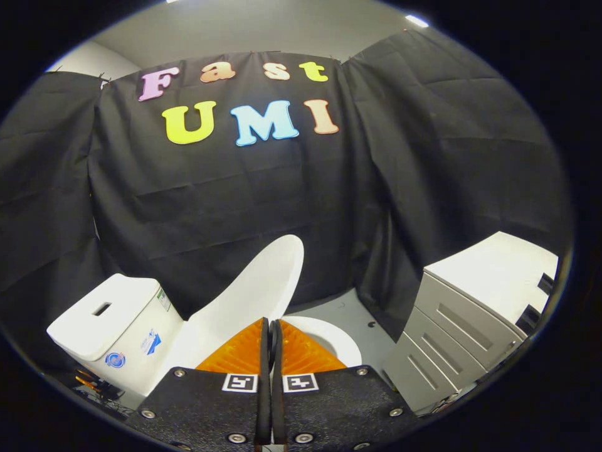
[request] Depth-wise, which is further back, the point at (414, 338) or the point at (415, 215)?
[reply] point at (415, 215)
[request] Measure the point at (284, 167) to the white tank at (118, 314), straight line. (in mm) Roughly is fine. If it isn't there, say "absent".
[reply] 1066
